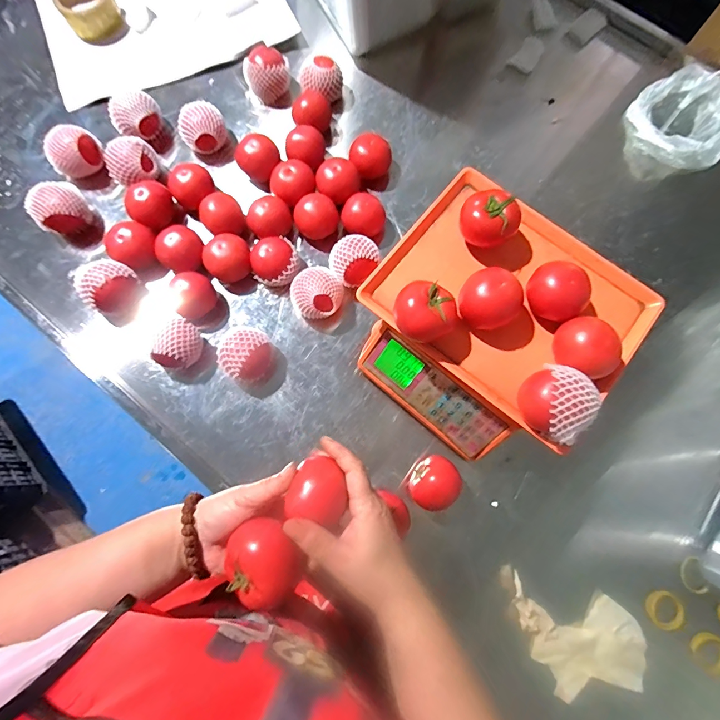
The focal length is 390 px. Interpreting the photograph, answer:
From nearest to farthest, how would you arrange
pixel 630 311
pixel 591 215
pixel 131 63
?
pixel 630 311
pixel 591 215
pixel 131 63

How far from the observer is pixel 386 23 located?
0.665m

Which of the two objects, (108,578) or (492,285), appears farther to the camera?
(492,285)

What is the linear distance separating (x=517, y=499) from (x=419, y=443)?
155mm

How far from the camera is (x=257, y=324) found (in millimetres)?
580

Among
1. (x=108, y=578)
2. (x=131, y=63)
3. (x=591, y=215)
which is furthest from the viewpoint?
(x=131, y=63)

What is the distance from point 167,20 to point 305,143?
1.370 feet

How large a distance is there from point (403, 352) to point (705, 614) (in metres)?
0.537

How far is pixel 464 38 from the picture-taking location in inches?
29.82

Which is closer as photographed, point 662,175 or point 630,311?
point 630,311

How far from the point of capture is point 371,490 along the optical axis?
34.4 cm

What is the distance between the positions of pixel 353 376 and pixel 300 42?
0.655 m

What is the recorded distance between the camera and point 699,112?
69.8 centimetres

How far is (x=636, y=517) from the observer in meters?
0.655

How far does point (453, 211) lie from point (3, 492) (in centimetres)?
127.9

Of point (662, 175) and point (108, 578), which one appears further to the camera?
point (662, 175)

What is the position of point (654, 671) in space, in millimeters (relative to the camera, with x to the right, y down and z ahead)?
(405, 430, 534)

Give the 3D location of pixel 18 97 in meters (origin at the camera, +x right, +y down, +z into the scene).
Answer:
(-0.594, -0.458, 0.674)

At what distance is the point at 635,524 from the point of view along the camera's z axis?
0.647 m

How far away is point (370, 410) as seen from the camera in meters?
0.557

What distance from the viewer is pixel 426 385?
50.5 cm

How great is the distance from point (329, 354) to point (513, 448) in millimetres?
290

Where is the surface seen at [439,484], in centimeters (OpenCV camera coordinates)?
(9.8, 15.4, 47.7)
